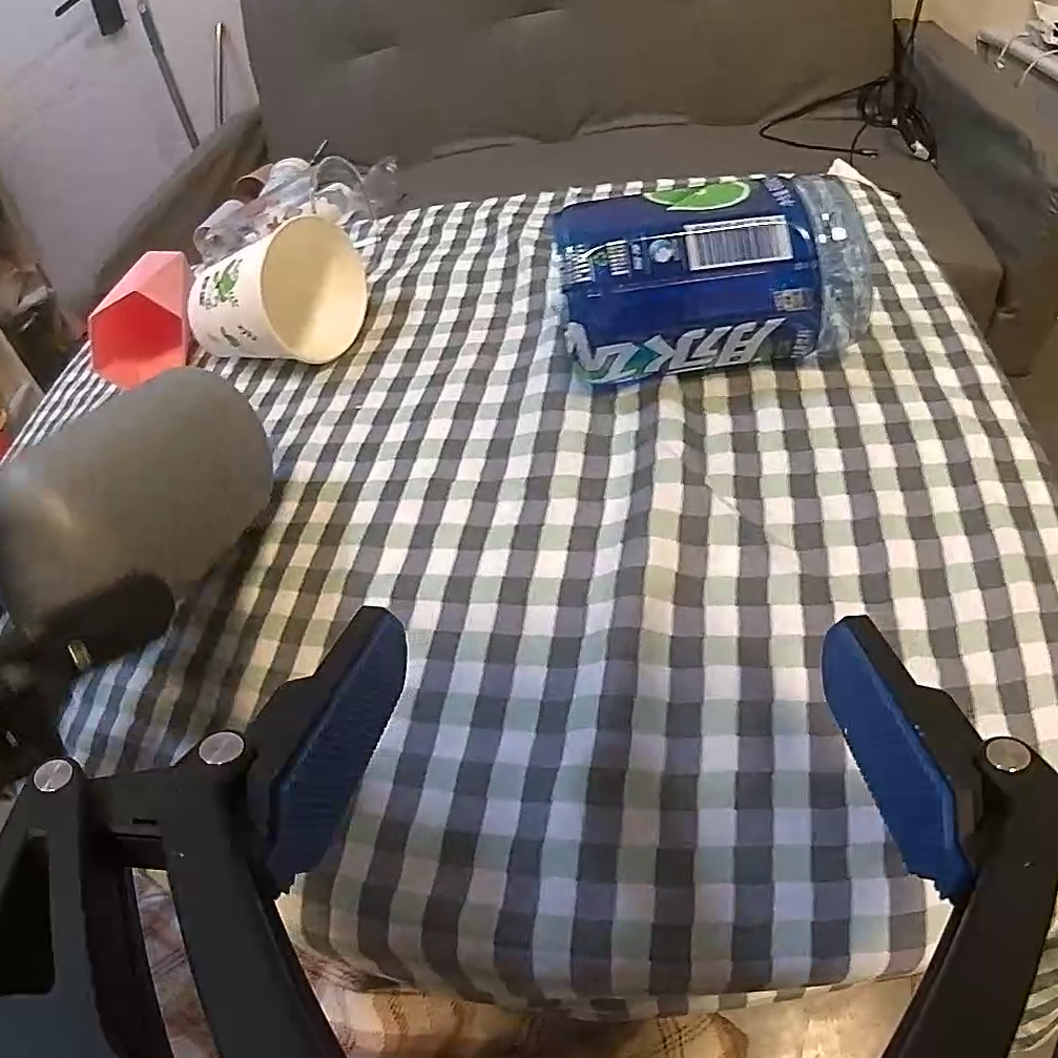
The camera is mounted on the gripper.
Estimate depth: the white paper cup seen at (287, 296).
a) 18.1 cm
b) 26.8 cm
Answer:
b) 26.8 cm
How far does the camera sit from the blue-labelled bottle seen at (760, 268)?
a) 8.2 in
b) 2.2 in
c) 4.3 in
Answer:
a) 8.2 in
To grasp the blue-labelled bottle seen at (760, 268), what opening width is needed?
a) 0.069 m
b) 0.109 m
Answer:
a) 0.069 m
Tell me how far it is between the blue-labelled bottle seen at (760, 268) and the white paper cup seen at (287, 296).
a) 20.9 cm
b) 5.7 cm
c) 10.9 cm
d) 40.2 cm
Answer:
a) 20.9 cm
